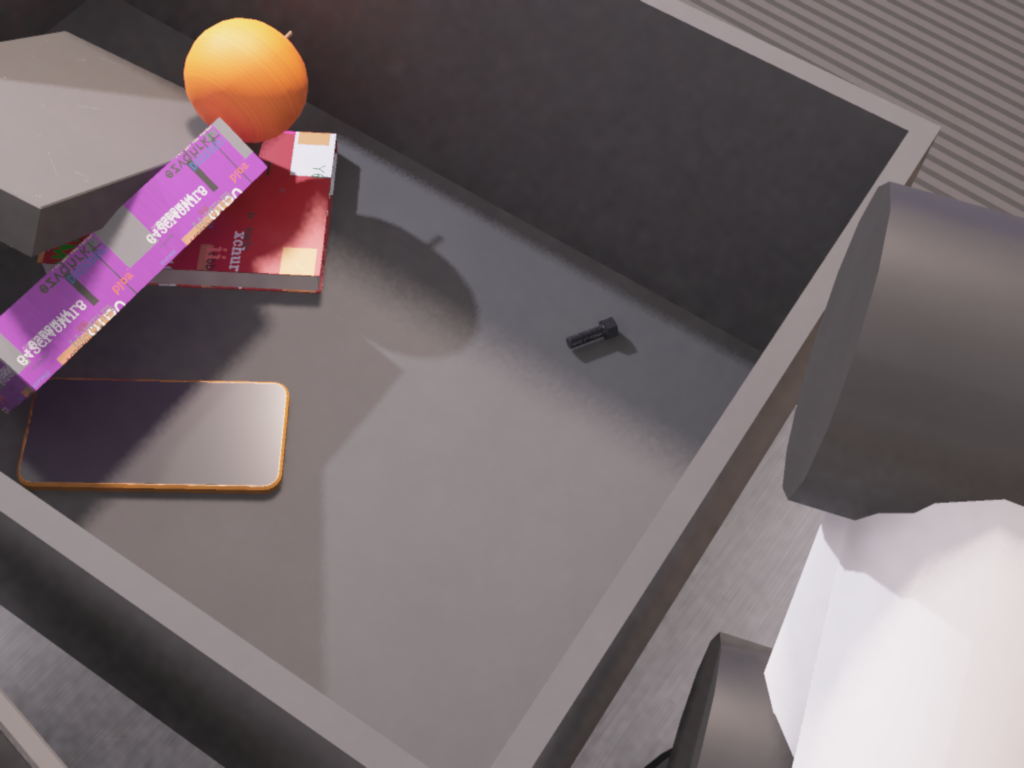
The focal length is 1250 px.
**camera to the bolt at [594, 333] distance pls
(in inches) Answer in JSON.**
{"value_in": 30.7}

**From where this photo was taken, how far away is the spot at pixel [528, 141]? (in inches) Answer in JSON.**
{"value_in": 30.4}

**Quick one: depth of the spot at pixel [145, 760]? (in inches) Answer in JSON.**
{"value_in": 25.2}

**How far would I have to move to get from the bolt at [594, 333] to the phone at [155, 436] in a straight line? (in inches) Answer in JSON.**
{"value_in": 10.7}

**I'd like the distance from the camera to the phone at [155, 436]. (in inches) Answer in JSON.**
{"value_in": 28.5}

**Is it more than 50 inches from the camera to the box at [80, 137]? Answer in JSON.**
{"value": false}

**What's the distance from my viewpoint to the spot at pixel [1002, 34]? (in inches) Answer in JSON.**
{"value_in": 80.8}

